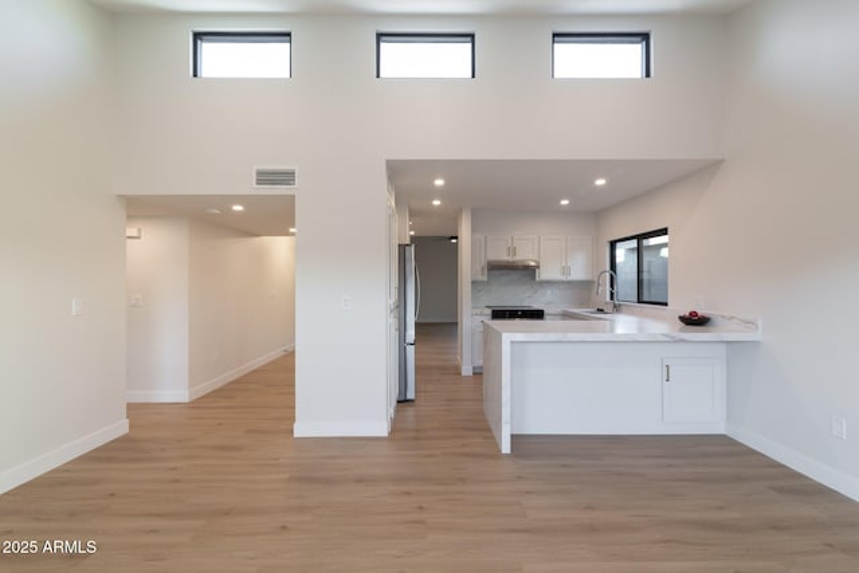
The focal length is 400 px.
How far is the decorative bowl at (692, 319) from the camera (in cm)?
352.9
